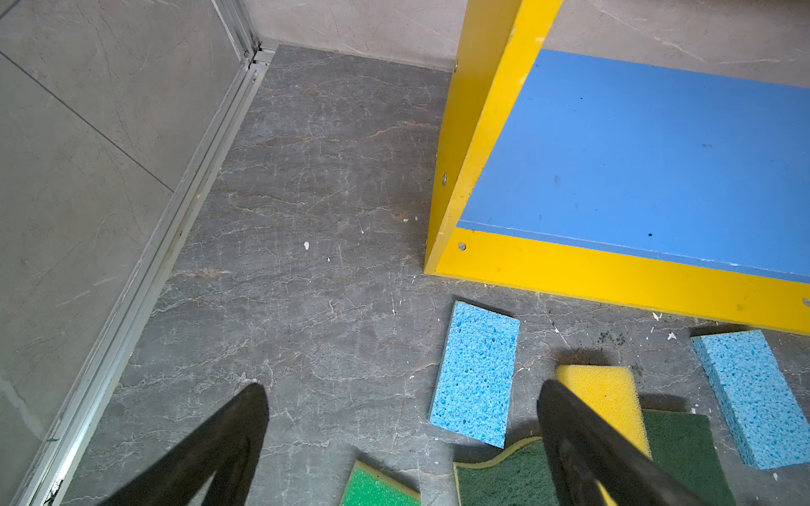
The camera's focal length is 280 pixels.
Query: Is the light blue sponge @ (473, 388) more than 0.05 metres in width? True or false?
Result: true
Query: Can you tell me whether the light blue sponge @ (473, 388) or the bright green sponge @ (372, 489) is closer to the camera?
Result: the bright green sponge
